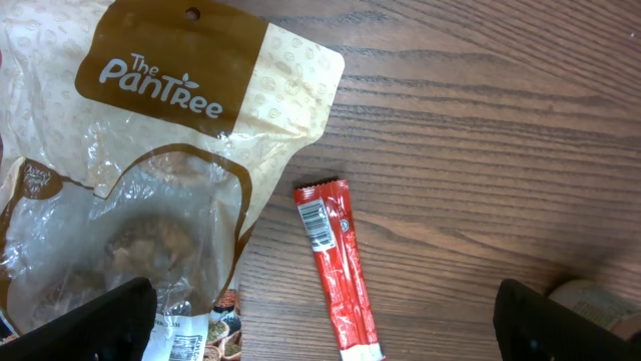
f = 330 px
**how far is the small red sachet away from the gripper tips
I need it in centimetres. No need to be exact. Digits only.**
10

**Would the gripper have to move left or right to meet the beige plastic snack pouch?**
left

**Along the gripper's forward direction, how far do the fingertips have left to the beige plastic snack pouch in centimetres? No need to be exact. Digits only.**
8

